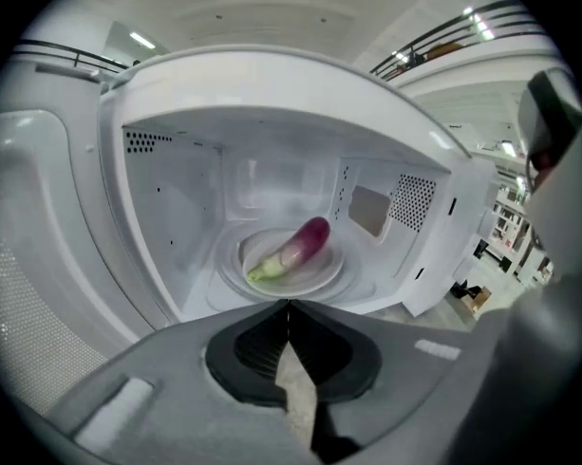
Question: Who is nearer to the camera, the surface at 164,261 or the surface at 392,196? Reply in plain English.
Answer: Checking the surface at 164,261 against the surface at 392,196, the one with less depth is the surface at 164,261.

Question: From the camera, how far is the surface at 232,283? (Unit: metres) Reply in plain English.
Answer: The surface at 232,283 appears at a camera distance of 0.167 m.

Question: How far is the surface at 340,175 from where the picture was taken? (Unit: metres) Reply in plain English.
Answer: The picture puts the surface at 340,175 at a depth of 0.315 m.

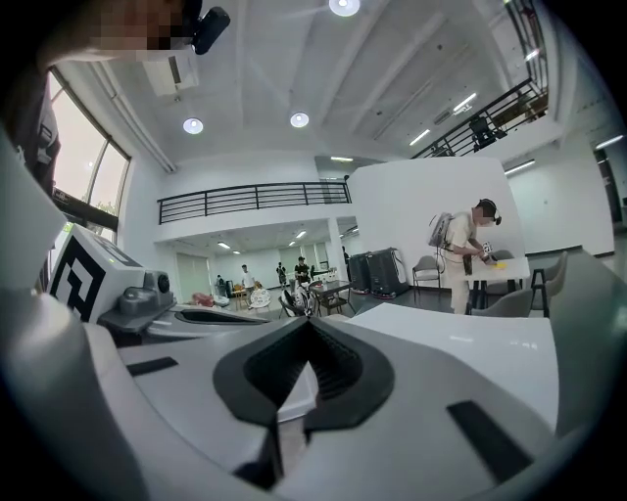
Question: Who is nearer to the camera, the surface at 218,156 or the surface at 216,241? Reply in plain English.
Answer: Checking the surface at 218,156 against the surface at 216,241, the one with less depth is the surface at 218,156.

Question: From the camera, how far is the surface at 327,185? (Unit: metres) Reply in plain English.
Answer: The surface at 327,185 appears at a camera distance of 4.865 m.

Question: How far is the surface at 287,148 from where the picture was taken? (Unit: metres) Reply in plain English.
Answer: The picture puts the surface at 287,148 at a depth of 4.475 m.

